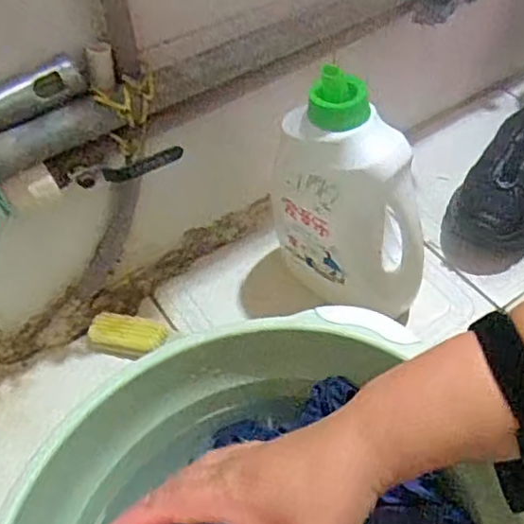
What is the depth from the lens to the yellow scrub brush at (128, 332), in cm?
66.6
